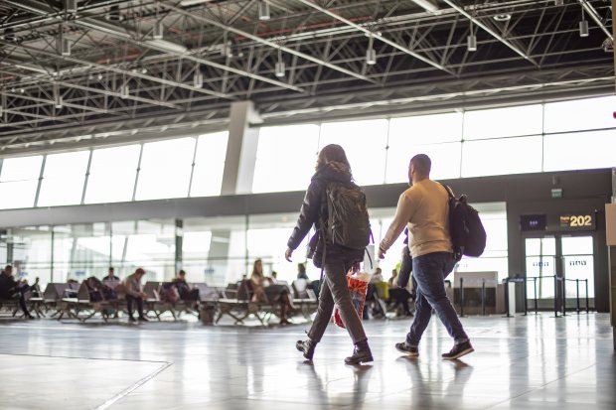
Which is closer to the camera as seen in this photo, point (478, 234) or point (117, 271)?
point (478, 234)

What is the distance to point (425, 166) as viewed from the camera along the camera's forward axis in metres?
6.62

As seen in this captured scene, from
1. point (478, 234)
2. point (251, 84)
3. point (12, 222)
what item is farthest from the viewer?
point (12, 222)

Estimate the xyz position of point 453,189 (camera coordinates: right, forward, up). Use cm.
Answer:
(376, 2262, 41)

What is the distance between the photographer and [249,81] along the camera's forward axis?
25.4 meters

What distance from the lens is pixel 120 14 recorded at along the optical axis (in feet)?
60.9

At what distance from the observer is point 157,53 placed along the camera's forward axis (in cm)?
2216

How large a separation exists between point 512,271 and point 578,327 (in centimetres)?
968

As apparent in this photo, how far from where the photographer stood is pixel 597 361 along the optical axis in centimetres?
605

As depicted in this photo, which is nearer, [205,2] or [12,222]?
[205,2]

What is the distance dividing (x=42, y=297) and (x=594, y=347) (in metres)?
17.3

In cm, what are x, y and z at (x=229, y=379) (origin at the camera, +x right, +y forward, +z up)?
(-47, 519, -104)

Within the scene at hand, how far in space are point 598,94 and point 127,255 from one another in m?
15.2

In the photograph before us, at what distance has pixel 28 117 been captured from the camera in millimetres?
30391

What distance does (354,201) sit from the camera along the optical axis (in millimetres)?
6102

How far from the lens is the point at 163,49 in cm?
2014

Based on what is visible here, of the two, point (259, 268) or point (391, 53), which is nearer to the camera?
point (259, 268)

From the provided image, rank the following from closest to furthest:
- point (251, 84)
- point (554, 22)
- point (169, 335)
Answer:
point (169, 335) < point (554, 22) < point (251, 84)

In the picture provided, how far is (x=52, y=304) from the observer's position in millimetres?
20188

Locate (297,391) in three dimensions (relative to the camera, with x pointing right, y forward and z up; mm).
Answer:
(-54, 4512, -963)

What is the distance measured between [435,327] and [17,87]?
17330mm

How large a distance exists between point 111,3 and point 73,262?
1422 cm

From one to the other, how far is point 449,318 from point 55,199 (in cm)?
2587
